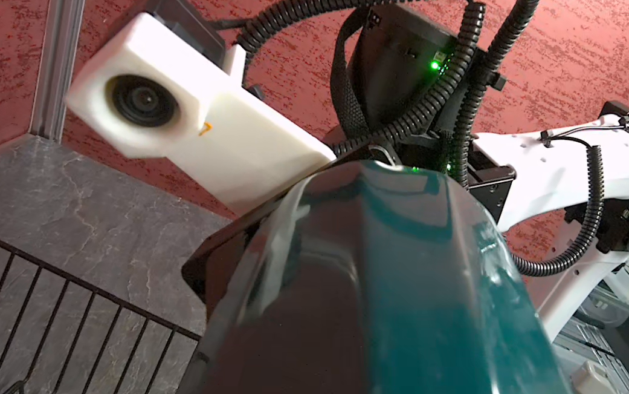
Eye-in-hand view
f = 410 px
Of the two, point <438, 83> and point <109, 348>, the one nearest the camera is point <438, 83>.
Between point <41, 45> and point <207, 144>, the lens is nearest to point <207, 144>.
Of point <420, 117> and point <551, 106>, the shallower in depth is point <420, 117>.
